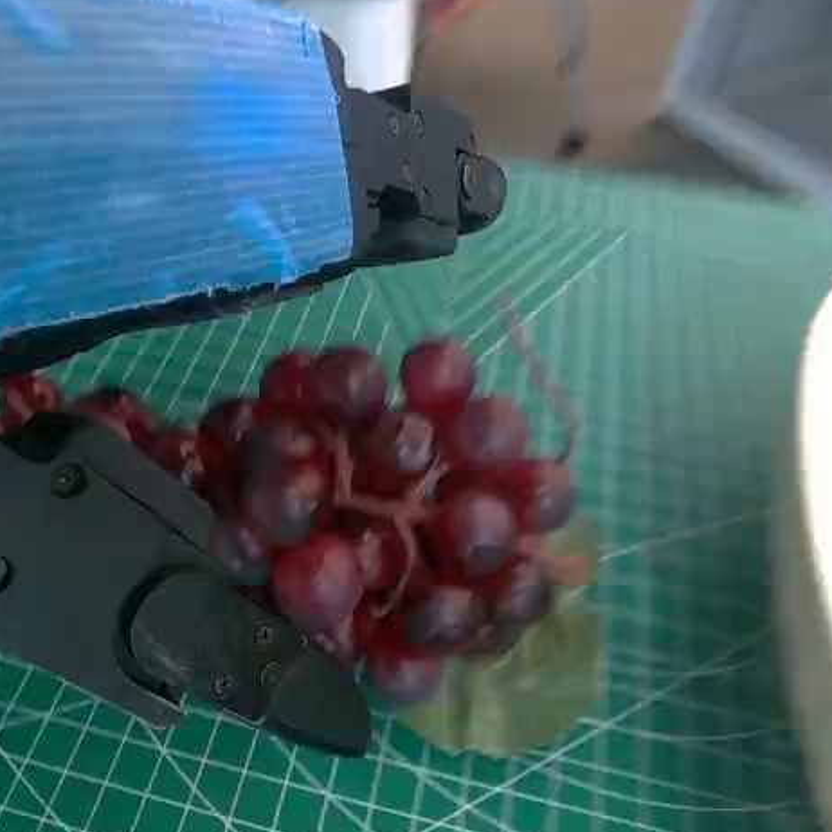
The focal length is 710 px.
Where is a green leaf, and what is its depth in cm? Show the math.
Pixel: (508, 705)
Edges: (432, 742), (600, 643)
Apparent size = √((600 - 432)² + (742 - 643)²) = 195 px
Actual size ≈ 4.2 cm
Distance from the camera = focal length × actual size / apparent size = 710 × 4.2 / 195 = 15.3 cm
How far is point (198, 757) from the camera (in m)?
0.151
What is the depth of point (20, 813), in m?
0.144
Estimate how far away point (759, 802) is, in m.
0.148
